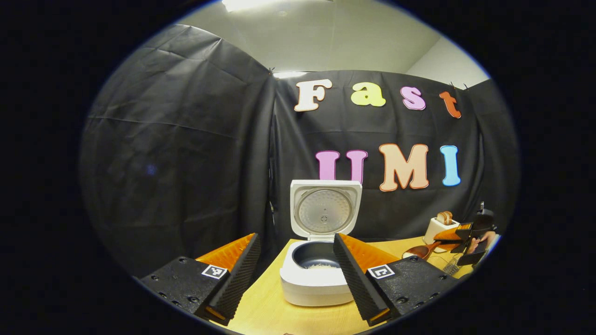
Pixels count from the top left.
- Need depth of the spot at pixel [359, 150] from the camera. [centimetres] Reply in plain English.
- The range from the camera to the spot at pixel [359, 150] is 78.8 centimetres.
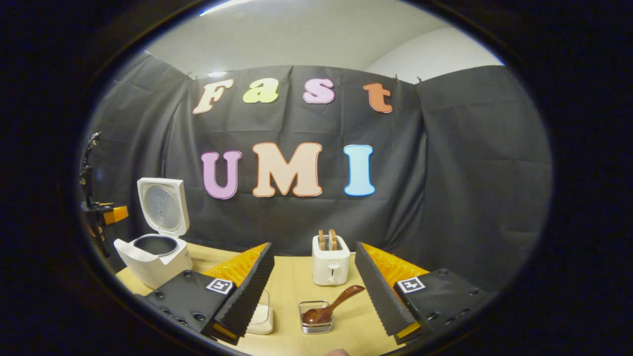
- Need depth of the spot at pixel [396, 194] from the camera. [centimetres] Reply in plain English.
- The range from the camera to the spot at pixel [396, 194] is 87.7 centimetres.
